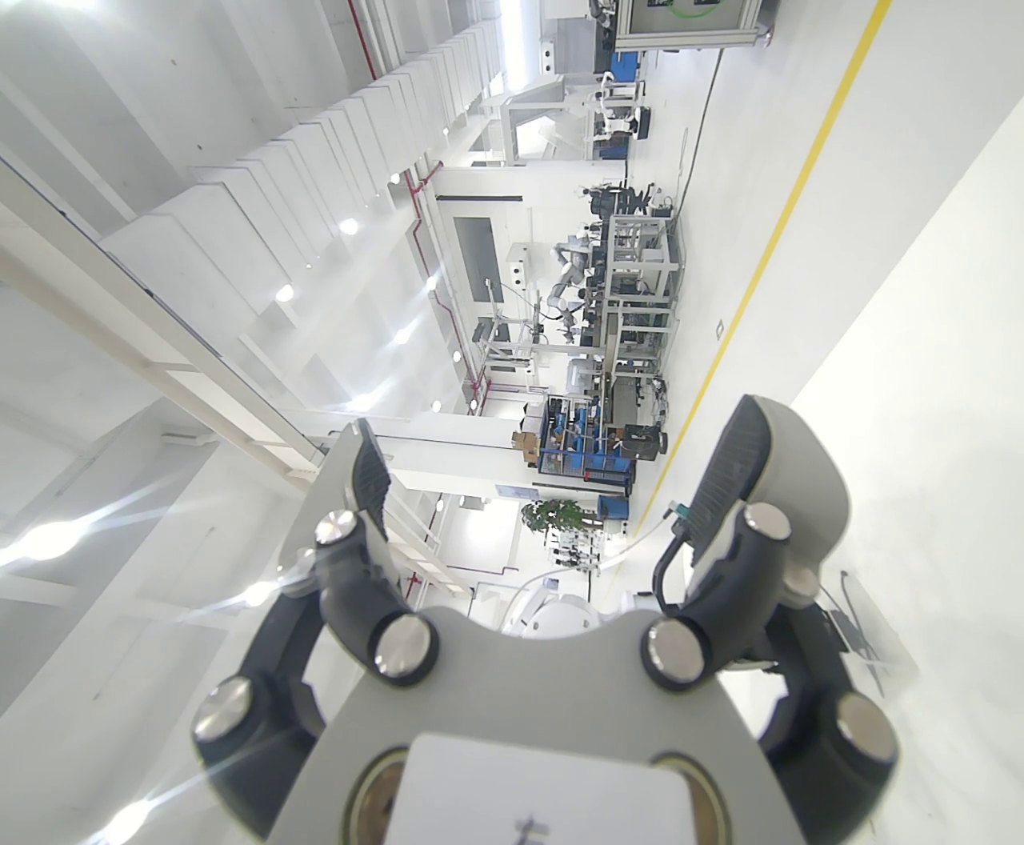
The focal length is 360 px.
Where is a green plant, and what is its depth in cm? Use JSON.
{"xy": [550, 513], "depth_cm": 605.3}
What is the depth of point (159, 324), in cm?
358.6
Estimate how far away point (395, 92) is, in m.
5.39
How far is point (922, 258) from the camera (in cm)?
28.5
